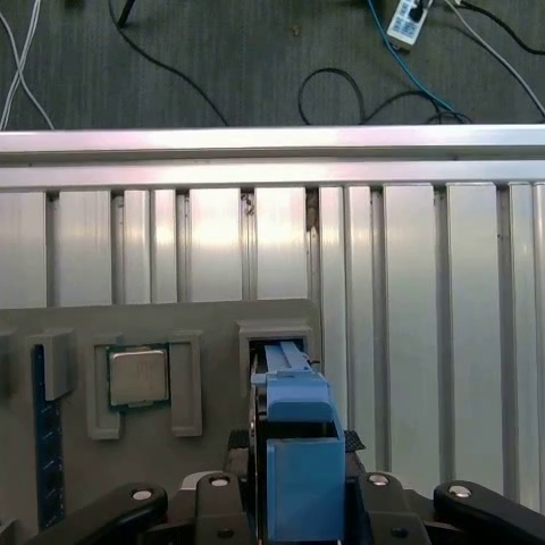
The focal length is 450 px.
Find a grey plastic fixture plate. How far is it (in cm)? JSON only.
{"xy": [2, 455], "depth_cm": 26.3}
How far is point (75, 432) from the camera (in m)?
0.264
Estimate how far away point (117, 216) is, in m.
0.281
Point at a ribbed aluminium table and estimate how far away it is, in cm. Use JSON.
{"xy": [469, 341], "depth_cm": 27.9}
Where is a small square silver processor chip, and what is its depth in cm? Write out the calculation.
Pixel: (139, 376)
Edges: (109, 376), (167, 376)
Size in pixels = 167 - 109 = 58 px
True size ≈ 3.2 cm
Distance = focal length * true size / size in pixels = 450 * 3.2 / 58 = 24.8 cm
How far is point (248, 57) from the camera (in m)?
1.124
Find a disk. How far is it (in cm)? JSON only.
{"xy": [299, 438], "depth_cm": 12.2}
